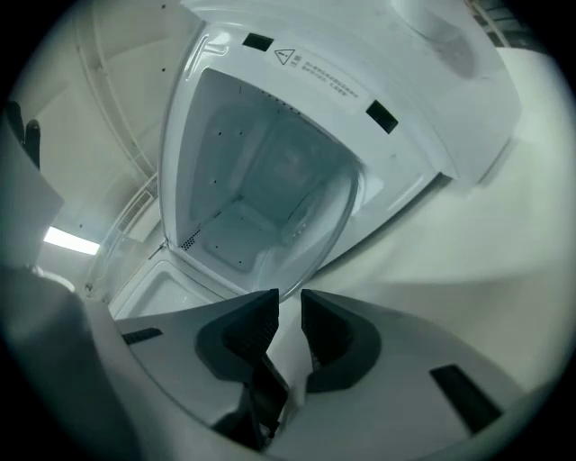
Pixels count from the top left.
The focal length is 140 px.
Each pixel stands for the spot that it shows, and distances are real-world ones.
point-to-point distance the spot at pixel (224,200)–the spot at pixel (220,273) = 190 mm
proximity winner the spot at pixel (203,154) vs the spot at pixel (265,251) = the spot at pixel (203,154)
the spot at pixel (175,216) depth = 165 mm
camera range to the spot at pixel (220,273) = 237 mm
camera-nearest of the spot at pixel (224,200) and the spot at pixel (251,120) = the spot at pixel (251,120)
